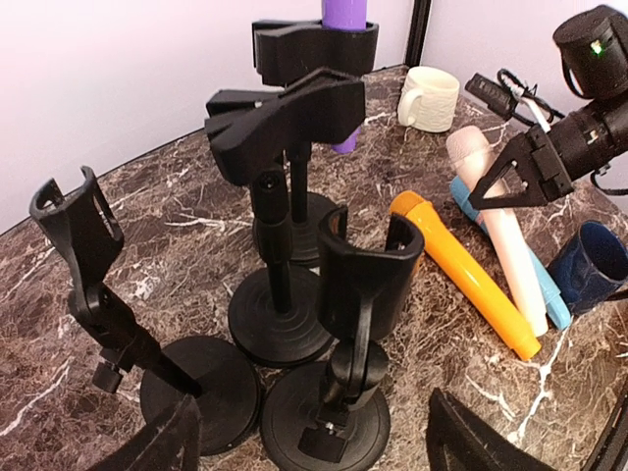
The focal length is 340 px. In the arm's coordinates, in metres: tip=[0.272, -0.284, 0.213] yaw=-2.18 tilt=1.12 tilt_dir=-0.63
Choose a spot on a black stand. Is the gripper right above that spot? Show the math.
Black stand: at (201, 367)
Where the gripper would land: (308, 434)
Gap right in the picture ≈ -0.091 m
Gap up in the picture ≈ 0.071 m
Picture right, in the arm's axes = (cos(yaw), sin(yaw)) = (cos(-2.18), sin(-2.18)) = (-0.572, -0.820)
Picture up, in the arm's axes = (-sin(yaw), cos(yaw)) = (0.820, -0.572)
Move = gap right · picture right + gap up · picture up = -0.091 · (-0.572, -0.820) + 0.071 · (0.820, -0.572) = (0.110, 0.034) m
Target = tip + move = (0.272, -0.284) + (0.110, 0.034) = (0.382, -0.250) m
Length of the move = √(0.110² + 0.034²) = 0.115 m
Lined up (within 0.02 m)? 0.115 ≥ 0.02, so no
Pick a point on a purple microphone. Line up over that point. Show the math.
Purple microphone: at (345, 15)
Where the gripper would land: (308, 434)
Gap right in the picture ≈ 0.026 m
Gap up in the picture ≈ 0.232 m
Picture right, in the arm's axes = (cos(yaw), sin(yaw)) = (cos(-2.18), sin(-2.18)) = (-0.572, -0.820)
Picture up, in the arm's axes = (-sin(yaw), cos(yaw)) = (0.820, -0.572)
Move = gap right · picture right + gap up · picture up = 0.026 · (-0.572, -0.820) + 0.232 · (0.820, -0.572) = (0.175, -0.154) m
Target = tip + move = (0.272, -0.284) + (0.175, -0.154) = (0.447, -0.438) m
Length of the move = √(0.175² + (-0.154)²) = 0.233 m
Lined up already (within 0.02 m)? 0.233 ≥ 0.02, so no
